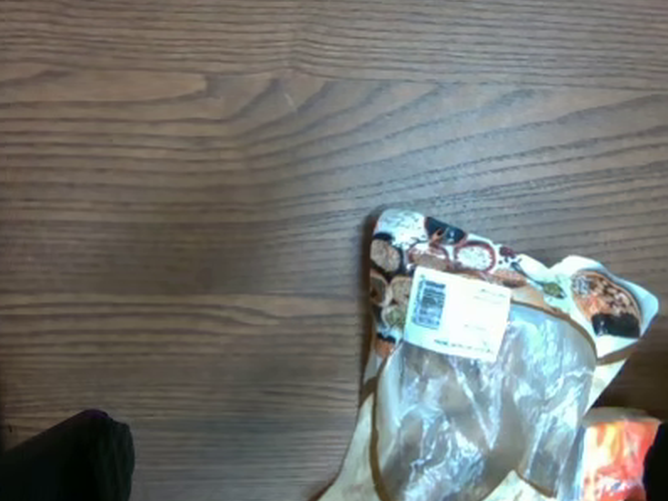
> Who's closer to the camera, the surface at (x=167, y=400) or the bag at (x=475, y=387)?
the bag at (x=475, y=387)
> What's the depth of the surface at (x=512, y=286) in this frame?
around 26.6 cm
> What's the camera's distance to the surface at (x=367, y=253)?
around 31.2 cm
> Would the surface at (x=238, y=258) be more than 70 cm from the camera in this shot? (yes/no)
no
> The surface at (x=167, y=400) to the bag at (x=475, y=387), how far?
around 17.0 cm
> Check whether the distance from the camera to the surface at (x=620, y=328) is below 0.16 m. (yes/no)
no
